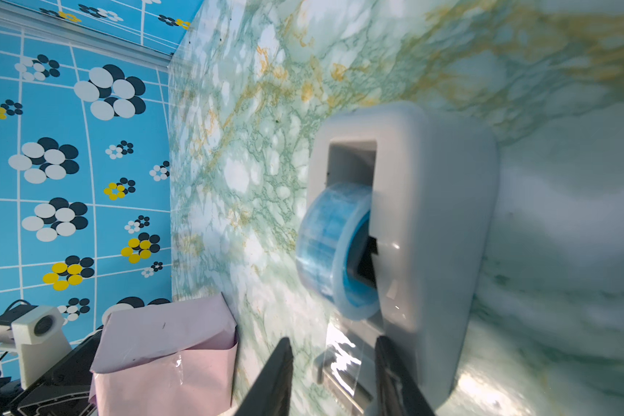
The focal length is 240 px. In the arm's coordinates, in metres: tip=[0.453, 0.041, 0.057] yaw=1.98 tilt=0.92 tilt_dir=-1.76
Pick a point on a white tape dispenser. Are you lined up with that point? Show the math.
White tape dispenser: pixel (404, 168)
Going straight down, the gripper lands at: (355, 336)
Gap right in the image ≈ 0.034 m
Gap up in the image ≈ 0.061 m
Image right, in the arm's axes = (cos(yaw), sin(yaw)) = (cos(1.98), sin(1.98)) = (-0.398, 0.917)
Image up, in the arm's axes = (-sin(yaw), cos(yaw)) = (-0.917, -0.398)
Move = gap right × image right + gap up × image up = 0.034 × (-0.398, 0.917) + 0.061 × (-0.917, -0.398) = (-0.069, 0.007) m
Goal = tip + move = (0.453, 0.041) + (-0.069, 0.007) = (0.384, 0.048) m
Length of the move = √((-0.069)² + 0.007²) = 0.069 m
Lined up (within 0.02 m)? 0.069 ≥ 0.02, so no
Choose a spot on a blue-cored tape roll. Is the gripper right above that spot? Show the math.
Blue-cored tape roll: pixel (333, 231)
Going straight down, the gripper lands at: (355, 336)
Gap right in the image ≈ 0.016 m, ignoring height (the point only appears left of the landing spot because of the viewpoint)
Gap up in the image ≈ 0.045 m
Image right, in the arm's axes = (cos(yaw), sin(yaw)) = (cos(1.98), sin(1.98)) = (-0.398, 0.917)
Image up, in the arm's axes = (-sin(yaw), cos(yaw)) = (-0.917, -0.398)
Move = gap right × image right + gap up × image up = 0.016 × (-0.398, 0.917) + 0.045 × (-0.917, -0.398) = (-0.048, -0.003) m
Goal = tip + move = (0.453, 0.041) + (-0.048, -0.003) = (0.405, 0.038) m
Length of the move = √((-0.048)² + (-0.003)²) = 0.048 m
Lined up (within 0.02 m)? 0.048 ≥ 0.02, so no
